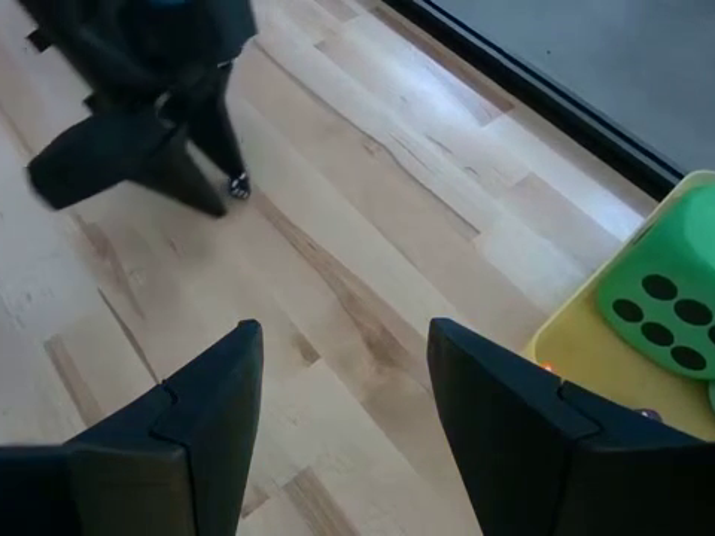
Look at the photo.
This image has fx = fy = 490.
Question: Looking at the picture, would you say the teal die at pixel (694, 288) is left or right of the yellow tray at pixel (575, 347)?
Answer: right

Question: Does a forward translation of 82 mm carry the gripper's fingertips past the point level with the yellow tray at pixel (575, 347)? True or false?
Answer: False.

